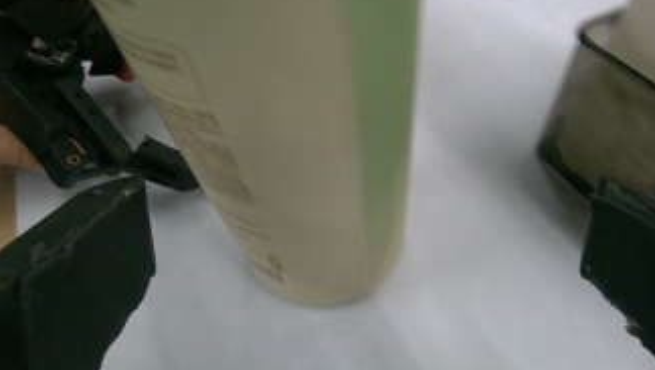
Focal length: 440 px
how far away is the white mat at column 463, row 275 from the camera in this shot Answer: 20.4 cm
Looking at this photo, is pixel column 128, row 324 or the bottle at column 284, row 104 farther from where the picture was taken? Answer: pixel column 128, row 324
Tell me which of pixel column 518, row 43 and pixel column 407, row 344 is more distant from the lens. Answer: pixel column 518, row 43
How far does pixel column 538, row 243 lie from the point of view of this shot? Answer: 20.8 cm
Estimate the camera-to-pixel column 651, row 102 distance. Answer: 15.8 cm
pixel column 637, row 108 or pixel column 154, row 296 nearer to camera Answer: pixel column 637, row 108
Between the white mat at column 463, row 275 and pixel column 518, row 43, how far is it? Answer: 17.3 cm
